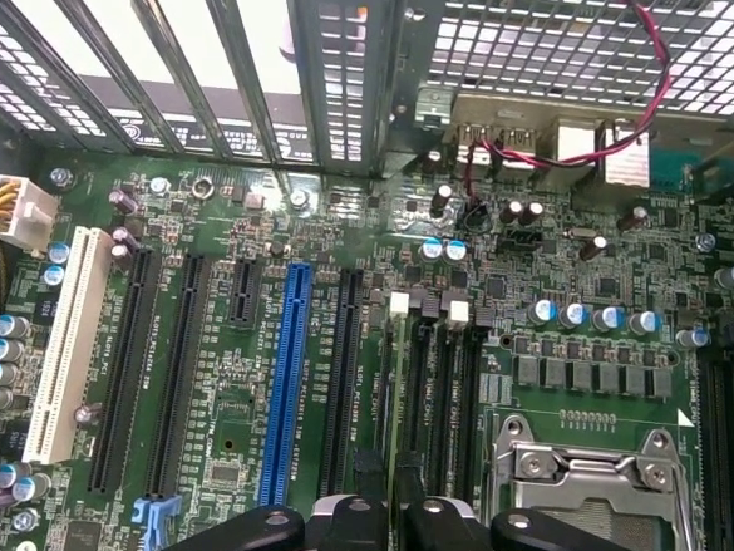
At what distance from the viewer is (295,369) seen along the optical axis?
0.188 m

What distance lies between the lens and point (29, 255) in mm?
197

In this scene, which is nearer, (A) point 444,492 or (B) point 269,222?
(A) point 444,492

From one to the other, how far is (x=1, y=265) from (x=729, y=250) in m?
0.297

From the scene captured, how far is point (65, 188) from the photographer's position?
205 mm

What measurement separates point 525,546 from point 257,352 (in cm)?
12.9

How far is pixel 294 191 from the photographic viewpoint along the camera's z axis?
0.684 feet

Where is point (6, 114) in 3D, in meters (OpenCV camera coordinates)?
(-0.137, -0.061, 0.186)

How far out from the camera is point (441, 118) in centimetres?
19.1

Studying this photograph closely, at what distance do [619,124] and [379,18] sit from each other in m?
0.112

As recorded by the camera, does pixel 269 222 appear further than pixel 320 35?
Yes

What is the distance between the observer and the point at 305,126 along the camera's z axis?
0.177m

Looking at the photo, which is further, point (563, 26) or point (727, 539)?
point (727, 539)

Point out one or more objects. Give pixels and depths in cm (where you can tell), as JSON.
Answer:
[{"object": "ram", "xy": [394, 418]}, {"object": "processor socket", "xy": [595, 480], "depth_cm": 17.8}]

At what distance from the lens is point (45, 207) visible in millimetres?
193

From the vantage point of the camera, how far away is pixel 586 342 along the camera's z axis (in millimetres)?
197

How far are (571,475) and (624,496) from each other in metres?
0.020

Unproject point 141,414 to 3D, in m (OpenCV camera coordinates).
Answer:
(-0.086, 0.053, 0.185)
